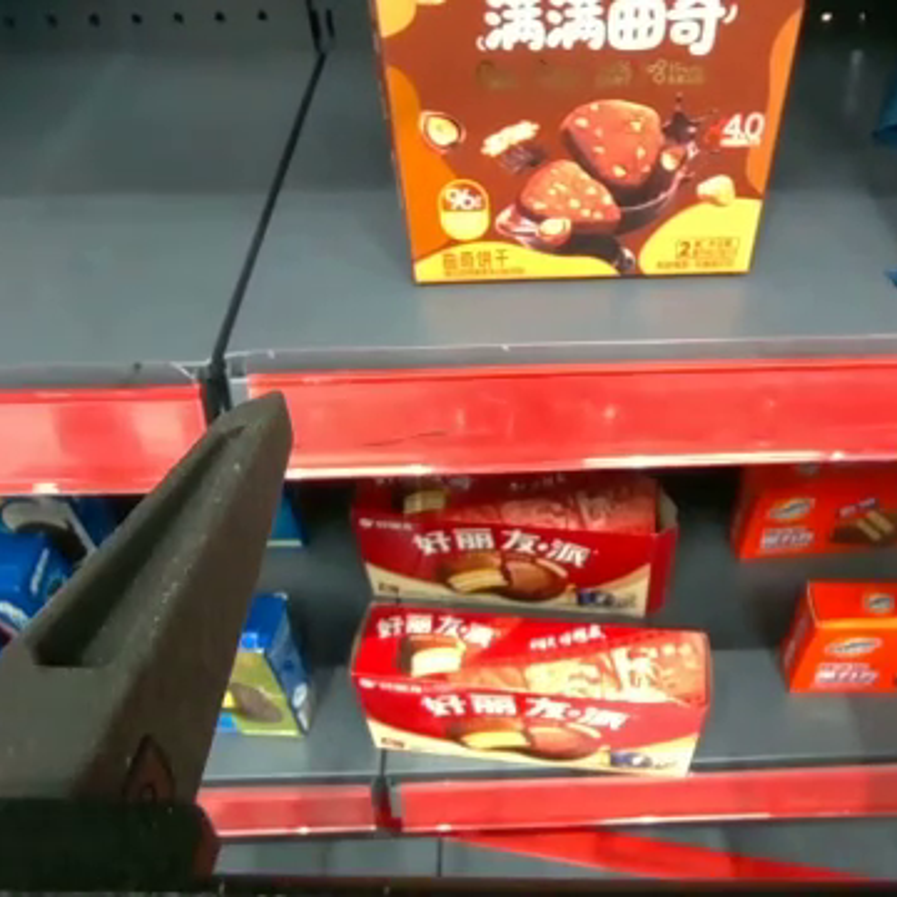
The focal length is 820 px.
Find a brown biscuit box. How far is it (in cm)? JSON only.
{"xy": [586, 110], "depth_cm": 27.5}
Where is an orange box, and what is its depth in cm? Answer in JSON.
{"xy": [880, 636], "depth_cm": 60.1}
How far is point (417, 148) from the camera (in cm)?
28.6
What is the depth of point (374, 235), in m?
0.353
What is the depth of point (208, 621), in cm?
9.1
